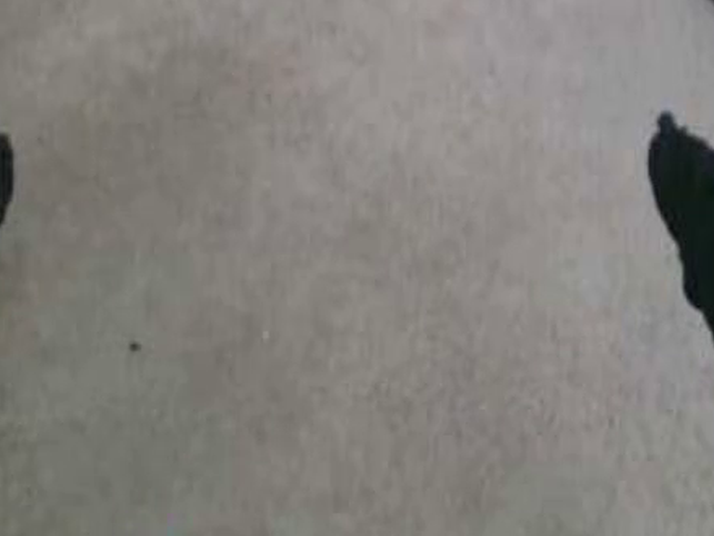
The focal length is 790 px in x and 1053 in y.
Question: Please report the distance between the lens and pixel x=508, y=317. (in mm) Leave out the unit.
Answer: 609

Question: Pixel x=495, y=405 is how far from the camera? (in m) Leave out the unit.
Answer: 0.571

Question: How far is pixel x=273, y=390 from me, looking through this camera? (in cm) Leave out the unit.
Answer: 54.0

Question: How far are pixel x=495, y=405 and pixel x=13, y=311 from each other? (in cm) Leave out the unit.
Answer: 33.6

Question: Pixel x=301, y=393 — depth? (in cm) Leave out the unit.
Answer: 54.3

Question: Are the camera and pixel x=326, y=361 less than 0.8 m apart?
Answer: Yes

